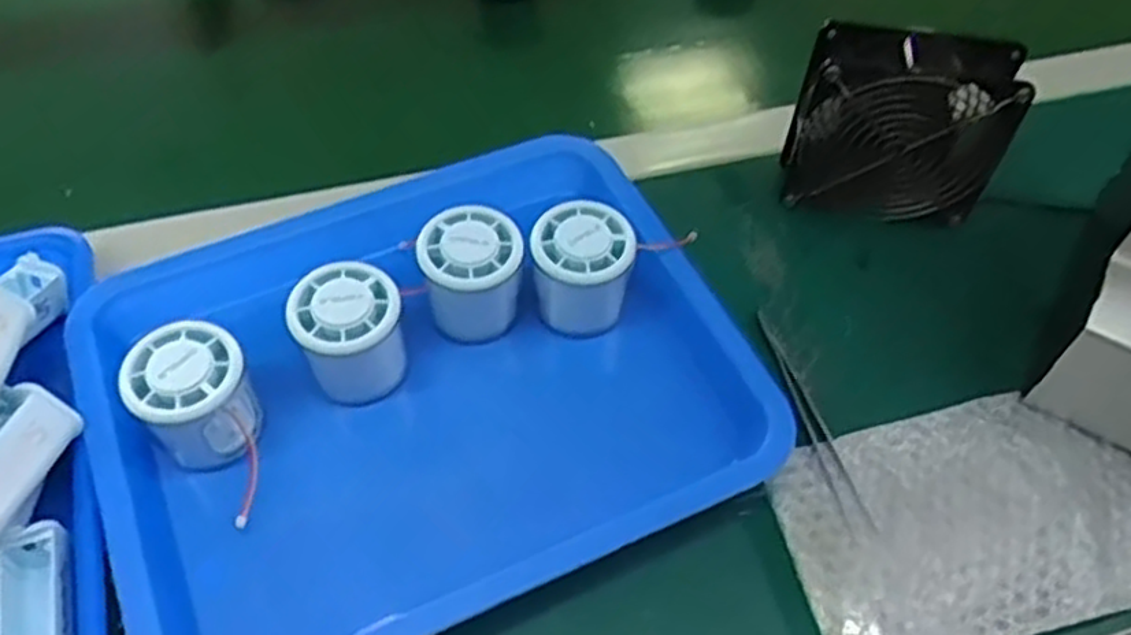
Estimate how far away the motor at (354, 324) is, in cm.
50.2
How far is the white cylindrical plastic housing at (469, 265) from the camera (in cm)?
52.8
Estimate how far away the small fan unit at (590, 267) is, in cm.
52.8
